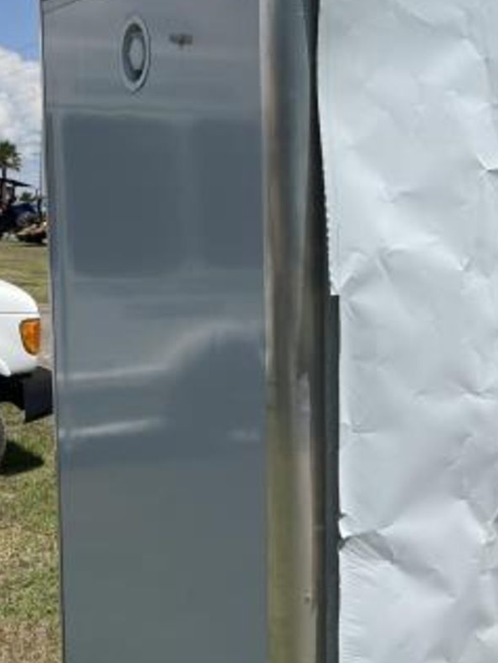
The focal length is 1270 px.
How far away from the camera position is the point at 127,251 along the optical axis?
8.66ft

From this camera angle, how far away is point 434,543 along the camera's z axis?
2276 mm

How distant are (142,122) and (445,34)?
643 mm

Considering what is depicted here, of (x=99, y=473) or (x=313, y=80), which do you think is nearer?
(x=313, y=80)

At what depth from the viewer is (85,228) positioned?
2.82 metres

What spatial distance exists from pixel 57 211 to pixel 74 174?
13cm

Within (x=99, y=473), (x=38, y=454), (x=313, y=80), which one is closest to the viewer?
(x=313, y=80)

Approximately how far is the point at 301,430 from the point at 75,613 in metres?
1.09

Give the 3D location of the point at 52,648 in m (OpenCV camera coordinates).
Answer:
(-0.75, 1.22, 4.96)

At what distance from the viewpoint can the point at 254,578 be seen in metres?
2.25

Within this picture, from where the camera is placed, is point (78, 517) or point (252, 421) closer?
point (252, 421)

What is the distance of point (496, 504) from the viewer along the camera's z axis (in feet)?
7.73

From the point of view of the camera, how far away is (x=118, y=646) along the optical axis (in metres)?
2.80

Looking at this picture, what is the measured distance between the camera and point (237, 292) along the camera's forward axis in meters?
2.24

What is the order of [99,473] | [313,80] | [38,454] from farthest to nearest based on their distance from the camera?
1. [38,454]
2. [99,473]
3. [313,80]

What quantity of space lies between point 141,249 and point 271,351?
0.53 meters

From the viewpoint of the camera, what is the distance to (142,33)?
8.23 feet

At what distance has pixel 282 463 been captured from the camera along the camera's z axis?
7.16 feet

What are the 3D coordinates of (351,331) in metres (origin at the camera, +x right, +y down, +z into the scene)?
(0.17, 0.00, 2.15)

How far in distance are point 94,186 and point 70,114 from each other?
0.19 meters

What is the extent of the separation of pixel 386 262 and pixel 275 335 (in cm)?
23

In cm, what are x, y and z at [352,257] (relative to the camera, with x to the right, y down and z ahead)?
(17, -12, 214)

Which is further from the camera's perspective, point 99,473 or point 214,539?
point 99,473
